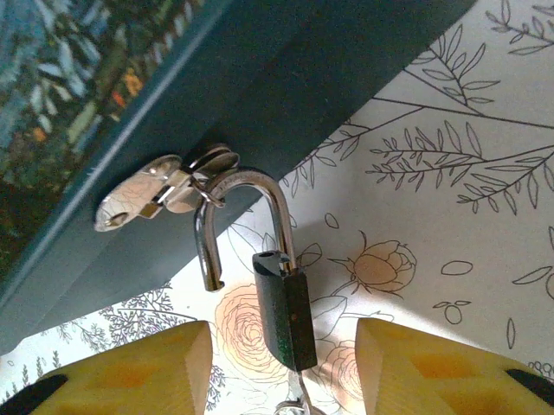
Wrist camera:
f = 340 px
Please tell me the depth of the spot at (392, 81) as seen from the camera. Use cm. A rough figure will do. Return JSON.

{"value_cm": 10}

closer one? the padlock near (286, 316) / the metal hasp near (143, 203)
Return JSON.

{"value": "metal hasp"}

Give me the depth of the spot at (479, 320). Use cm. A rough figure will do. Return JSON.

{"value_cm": 10}

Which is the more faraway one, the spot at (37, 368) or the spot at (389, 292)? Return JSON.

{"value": "spot at (37, 368)"}

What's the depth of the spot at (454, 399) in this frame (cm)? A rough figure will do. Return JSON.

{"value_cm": 6}

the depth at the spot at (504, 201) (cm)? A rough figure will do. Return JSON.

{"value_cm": 9}

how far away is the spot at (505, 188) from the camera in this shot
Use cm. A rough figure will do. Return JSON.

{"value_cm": 9}

